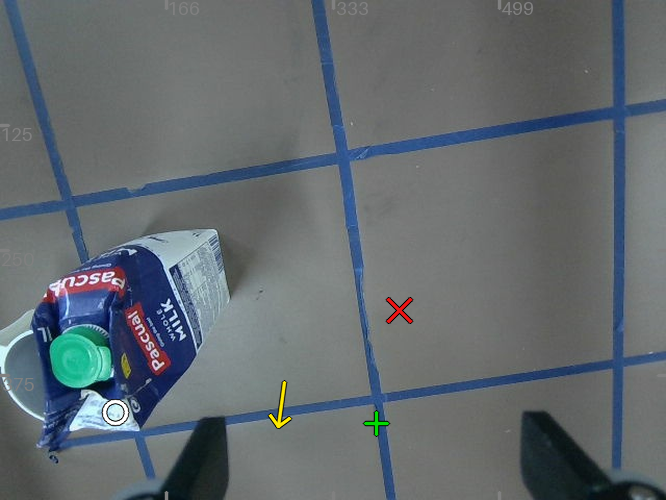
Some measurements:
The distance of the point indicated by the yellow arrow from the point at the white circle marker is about 25.4 cm.
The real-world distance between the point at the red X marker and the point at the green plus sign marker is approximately 12.4 cm.
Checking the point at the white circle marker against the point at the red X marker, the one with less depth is the point at the white circle marker.
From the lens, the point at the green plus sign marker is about 48.5 cm away.
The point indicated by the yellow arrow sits 48.4 cm from the camera.
